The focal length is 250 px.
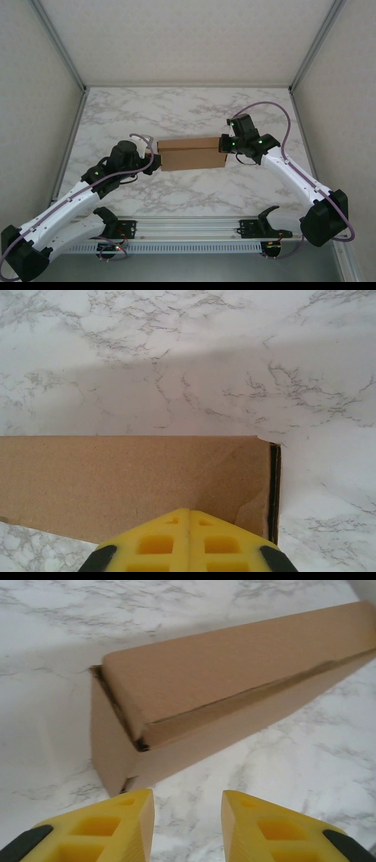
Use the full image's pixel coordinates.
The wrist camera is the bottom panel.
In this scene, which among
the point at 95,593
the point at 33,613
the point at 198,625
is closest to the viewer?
the point at 33,613

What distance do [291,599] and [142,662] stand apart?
48.4 cm

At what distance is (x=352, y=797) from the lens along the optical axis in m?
0.363

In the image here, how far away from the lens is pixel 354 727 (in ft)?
1.385

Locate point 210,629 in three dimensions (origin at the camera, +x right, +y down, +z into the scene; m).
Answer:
(0.033, -0.138, 0.380)

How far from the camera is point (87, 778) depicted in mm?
245

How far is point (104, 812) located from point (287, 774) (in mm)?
311

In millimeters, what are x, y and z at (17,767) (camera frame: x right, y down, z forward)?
(-157, 43, 227)

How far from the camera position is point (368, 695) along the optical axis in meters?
0.472

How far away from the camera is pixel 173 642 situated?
5.37 inches

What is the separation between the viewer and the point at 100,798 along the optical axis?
0.242 m

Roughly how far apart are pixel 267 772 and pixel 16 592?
37.5cm

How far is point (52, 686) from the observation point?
0.265 meters

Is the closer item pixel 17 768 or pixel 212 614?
pixel 17 768

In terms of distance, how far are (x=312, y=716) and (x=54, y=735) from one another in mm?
362

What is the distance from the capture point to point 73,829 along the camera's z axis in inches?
2.47

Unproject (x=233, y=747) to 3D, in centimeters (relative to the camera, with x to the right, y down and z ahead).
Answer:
(5.8, 3.4, 31.9)

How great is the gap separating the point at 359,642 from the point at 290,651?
85 mm

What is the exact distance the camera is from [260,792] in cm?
31.1

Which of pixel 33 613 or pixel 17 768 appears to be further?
pixel 33 613

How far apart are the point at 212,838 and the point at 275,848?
9.16 inches

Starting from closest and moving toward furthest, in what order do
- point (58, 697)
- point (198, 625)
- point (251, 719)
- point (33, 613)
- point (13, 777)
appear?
1. point (251, 719)
2. point (13, 777)
3. point (58, 697)
4. point (33, 613)
5. point (198, 625)

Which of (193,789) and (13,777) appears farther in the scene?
(193,789)
